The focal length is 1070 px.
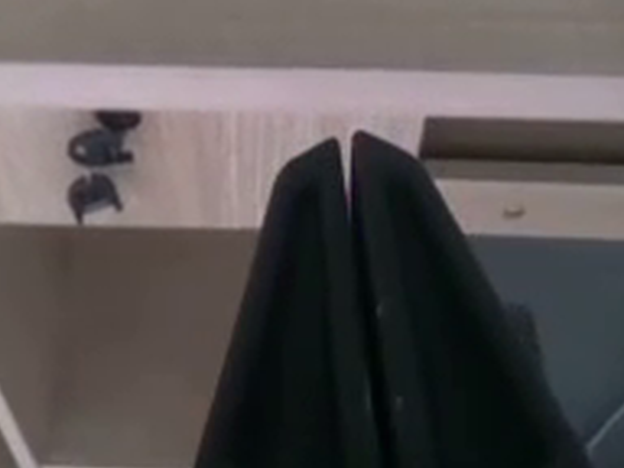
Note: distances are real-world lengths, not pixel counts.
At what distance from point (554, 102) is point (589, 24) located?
4.2 centimetres

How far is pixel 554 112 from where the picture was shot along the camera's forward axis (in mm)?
481

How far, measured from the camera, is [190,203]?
22.08 inches

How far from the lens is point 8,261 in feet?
2.668

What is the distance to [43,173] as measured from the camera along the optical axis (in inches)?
21.06

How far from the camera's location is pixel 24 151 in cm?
51.9

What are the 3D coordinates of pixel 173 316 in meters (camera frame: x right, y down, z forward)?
(-0.145, 0.085, 1.066)

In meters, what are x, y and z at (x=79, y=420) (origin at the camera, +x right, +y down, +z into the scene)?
(-0.224, 0.178, 0.989)

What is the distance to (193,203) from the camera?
1.840 feet

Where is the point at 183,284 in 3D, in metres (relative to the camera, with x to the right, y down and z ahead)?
(-0.138, 0.053, 1.087)

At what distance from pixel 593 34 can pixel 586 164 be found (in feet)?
0.359

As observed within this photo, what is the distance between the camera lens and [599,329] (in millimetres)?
1207

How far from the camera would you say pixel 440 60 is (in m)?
0.463

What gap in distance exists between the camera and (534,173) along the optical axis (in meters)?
0.571
